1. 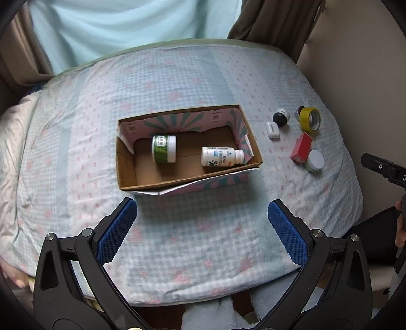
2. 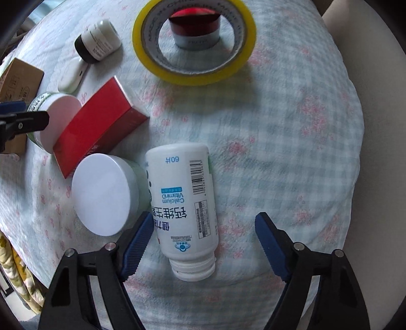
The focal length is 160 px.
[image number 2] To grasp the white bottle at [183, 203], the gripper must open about 5 cm.
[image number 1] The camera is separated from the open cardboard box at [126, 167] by 34 cm.
